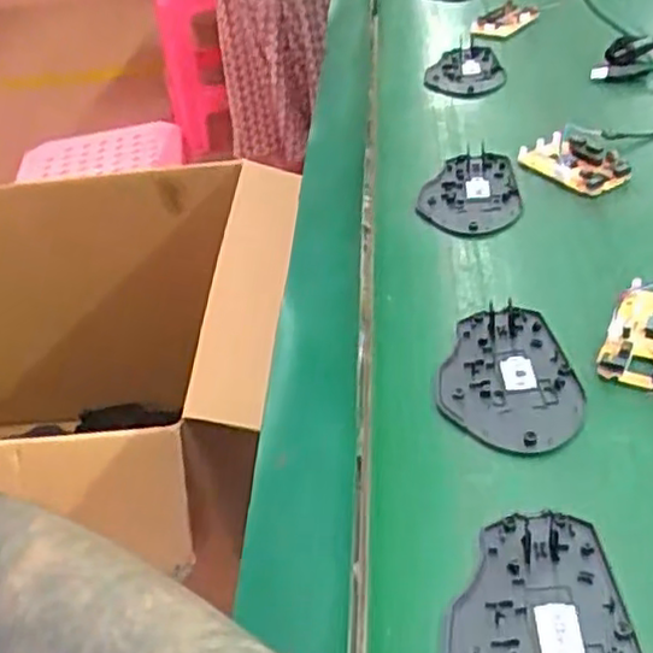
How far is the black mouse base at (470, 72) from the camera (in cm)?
78.6
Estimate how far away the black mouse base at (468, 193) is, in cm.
59.9
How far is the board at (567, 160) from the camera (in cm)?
60.8
